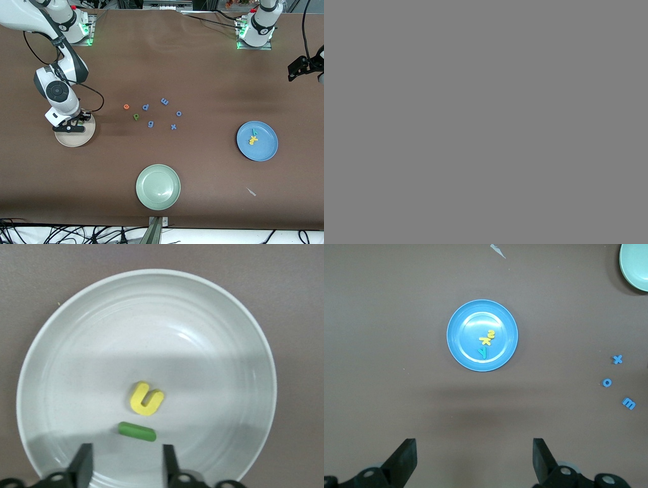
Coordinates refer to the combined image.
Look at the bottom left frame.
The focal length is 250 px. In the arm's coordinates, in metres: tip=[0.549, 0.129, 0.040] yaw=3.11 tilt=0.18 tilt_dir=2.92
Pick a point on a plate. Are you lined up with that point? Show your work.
Plate: at (206, 330)
Spot straight below the gripper: (123, 435)
Gap right in the picture ≈ 0.069 m
Gap up in the picture ≈ 0.084 m
Picture right, in the arm's axes = (cos(yaw), sin(yaw)) = (cos(3.11), sin(3.11)) = (-1.000, 0.032)
Picture up, in the arm's axes = (-sin(yaw), cos(yaw)) = (-0.032, -1.000)
Move = gap right × picture right + gap up × picture up = 0.069 × (-1.000, 0.032) + 0.084 × (-0.032, -1.000) = (-0.072, -0.082) m
Goal = tip + move = (0.549, 0.129) + (-0.072, -0.082) = (0.477, 0.047) m
Distance to move = √((-0.072)² + (-0.082)²) = 0.109 m
Lined up (within 0.02 m)? 0.109 ≥ 0.02, so no
